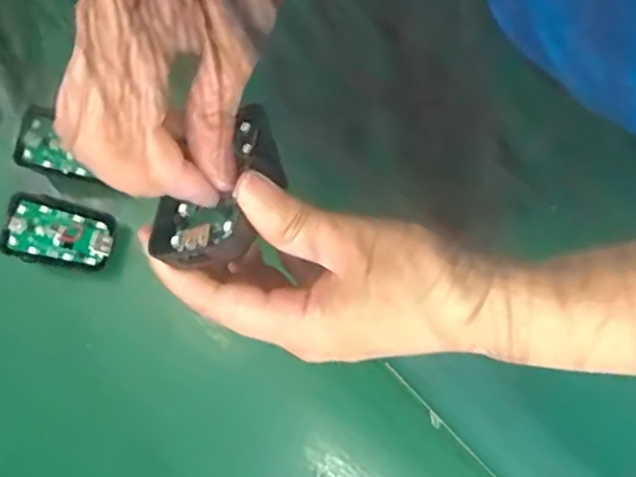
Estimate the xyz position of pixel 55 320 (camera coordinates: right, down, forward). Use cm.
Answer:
(-29.9, 9.3, 72.5)

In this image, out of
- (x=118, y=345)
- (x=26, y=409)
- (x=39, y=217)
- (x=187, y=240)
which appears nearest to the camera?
(x=187, y=240)

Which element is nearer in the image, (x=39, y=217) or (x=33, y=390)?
(x=39, y=217)

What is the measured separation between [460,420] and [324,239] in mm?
263

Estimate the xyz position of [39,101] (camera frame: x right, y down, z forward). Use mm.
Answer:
(-213, -105, 484)

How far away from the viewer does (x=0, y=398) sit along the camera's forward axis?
0.663 m

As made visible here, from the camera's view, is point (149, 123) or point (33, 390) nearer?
point (149, 123)

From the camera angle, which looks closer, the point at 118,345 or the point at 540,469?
the point at 540,469

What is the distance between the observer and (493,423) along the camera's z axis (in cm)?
45.1

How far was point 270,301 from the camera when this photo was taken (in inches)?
9.51

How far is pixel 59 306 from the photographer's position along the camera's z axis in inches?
28.84

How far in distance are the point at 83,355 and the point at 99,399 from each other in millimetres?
56

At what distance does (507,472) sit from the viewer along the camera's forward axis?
44.8 centimetres

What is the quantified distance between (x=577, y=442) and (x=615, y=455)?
1.06 inches

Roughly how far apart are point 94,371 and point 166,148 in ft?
1.860

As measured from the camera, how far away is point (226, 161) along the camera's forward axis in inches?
9.57

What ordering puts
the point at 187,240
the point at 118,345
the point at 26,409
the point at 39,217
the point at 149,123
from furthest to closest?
the point at 118,345
the point at 26,409
the point at 39,217
the point at 187,240
the point at 149,123

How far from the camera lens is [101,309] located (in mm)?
751

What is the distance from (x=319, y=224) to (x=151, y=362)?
56.1 cm

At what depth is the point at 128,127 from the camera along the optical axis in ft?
0.718

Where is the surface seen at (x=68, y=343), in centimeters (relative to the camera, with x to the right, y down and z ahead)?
(-28.2, 11.9, 72.1)

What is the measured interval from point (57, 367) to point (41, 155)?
1.166ft

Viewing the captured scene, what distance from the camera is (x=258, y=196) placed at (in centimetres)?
22.9
